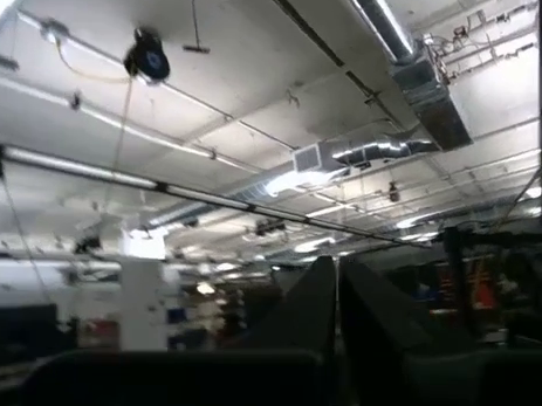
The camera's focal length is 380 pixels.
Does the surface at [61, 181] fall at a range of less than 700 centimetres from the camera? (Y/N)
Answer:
Y.
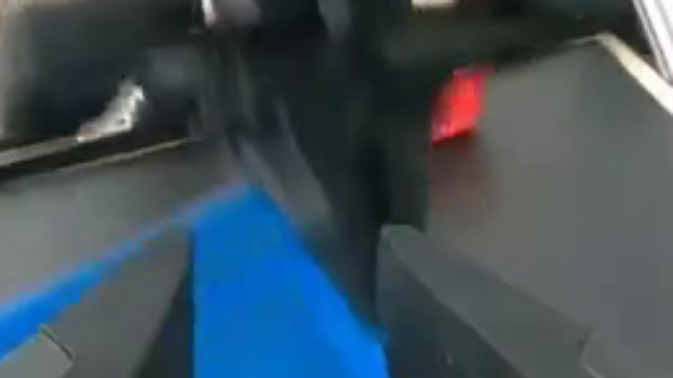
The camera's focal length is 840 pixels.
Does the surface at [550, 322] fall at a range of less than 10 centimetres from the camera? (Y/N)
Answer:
Y.
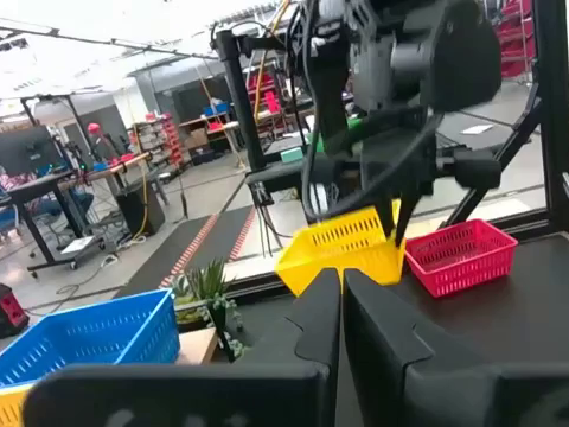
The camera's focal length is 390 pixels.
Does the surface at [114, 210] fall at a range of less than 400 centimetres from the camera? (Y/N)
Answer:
N.
